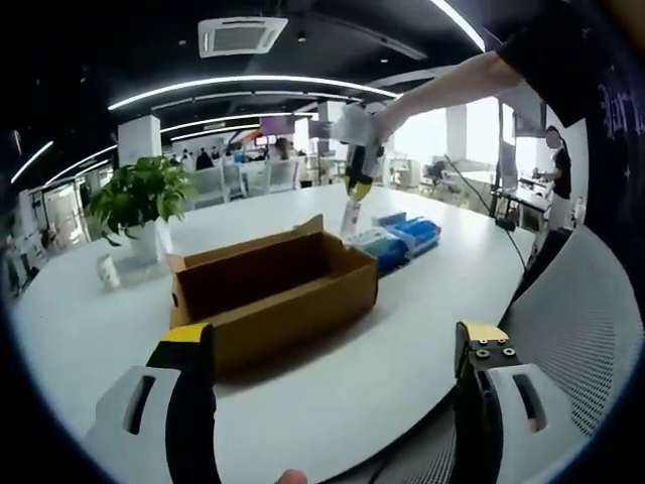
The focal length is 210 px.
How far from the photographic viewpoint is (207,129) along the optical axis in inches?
209.03

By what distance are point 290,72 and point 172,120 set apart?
389.0 centimetres

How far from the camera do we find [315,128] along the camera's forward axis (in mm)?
3707

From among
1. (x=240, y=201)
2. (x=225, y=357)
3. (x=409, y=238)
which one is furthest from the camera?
(x=240, y=201)

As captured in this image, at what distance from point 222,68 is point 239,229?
433.3cm

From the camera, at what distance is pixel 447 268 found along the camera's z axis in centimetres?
42.5

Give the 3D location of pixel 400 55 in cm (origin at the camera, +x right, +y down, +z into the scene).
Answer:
(147.8, -377.3, 321.2)

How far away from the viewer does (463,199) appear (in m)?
2.239

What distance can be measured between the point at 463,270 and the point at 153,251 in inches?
31.84

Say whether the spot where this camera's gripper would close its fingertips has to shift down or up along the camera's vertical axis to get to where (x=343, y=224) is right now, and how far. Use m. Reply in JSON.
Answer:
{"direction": "up", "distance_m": 0.070}

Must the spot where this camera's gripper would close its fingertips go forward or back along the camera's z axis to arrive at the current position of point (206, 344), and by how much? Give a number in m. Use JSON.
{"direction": "back", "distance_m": 0.044}

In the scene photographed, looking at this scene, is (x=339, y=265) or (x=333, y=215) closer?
(x=339, y=265)

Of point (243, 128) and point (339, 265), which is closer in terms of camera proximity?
point (339, 265)

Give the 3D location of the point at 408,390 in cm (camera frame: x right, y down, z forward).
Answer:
(9.1, 18.7, 18.9)

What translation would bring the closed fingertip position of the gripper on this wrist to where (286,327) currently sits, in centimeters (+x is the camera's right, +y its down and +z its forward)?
(-5.2, 6.5, 11.6)

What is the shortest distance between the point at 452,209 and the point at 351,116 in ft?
2.331

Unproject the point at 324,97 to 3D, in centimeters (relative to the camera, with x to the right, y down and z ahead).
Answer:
(-23.3, -424.7, 574.7)

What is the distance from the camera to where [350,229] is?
0.500 m

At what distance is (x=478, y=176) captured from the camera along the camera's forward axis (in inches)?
80.82

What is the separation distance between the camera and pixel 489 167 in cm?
358.0

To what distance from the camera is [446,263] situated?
0.443 metres

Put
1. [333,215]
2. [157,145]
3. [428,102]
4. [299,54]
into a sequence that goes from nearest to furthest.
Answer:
[428,102]
[333,215]
[299,54]
[157,145]

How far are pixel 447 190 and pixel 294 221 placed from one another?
4.262 metres

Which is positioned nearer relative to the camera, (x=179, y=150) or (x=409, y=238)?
(x=409, y=238)

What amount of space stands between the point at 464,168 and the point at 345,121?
4949 mm

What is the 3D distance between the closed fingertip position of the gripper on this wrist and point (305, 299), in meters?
0.125

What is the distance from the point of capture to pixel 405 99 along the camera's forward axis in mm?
337
